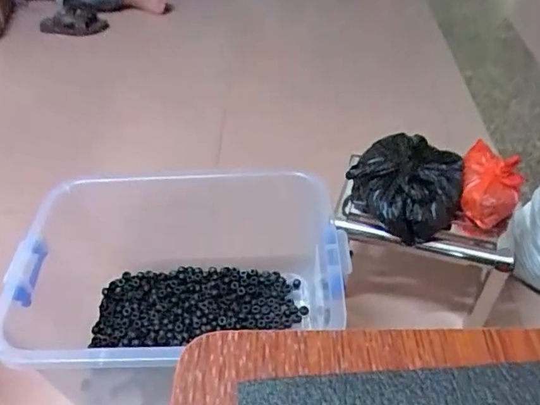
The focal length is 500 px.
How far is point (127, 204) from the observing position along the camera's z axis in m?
1.137

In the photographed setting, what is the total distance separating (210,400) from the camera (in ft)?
1.001

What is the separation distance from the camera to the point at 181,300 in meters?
0.956

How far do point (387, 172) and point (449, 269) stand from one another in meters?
0.255

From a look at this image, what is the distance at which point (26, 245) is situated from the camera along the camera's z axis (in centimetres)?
78.1

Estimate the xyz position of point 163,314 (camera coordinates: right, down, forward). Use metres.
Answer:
(-0.201, 0.212, 0.943)

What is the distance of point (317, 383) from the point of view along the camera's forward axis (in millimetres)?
296

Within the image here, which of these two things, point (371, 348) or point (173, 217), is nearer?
point (371, 348)

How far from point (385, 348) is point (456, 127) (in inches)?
46.59

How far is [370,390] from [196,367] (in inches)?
4.34

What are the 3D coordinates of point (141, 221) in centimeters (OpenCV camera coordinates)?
(-29.8, 4.5, 115.9)

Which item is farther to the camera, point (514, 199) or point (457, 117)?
point (457, 117)

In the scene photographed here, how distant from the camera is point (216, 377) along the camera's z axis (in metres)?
0.318

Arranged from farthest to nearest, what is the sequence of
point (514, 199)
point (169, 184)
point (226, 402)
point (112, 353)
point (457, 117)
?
point (457, 117) → point (169, 184) → point (514, 199) → point (112, 353) → point (226, 402)

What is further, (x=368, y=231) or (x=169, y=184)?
(x=169, y=184)

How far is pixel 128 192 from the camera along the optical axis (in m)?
1.126

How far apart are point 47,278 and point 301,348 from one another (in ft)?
2.995

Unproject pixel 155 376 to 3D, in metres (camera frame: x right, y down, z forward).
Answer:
(-0.188, 0.287, 0.824)

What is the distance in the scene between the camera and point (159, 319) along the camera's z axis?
938 millimetres

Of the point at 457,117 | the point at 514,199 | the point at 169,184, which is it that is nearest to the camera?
the point at 514,199

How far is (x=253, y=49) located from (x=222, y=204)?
0.642m

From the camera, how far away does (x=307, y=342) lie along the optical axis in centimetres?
32.8

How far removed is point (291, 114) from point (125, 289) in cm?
47.3
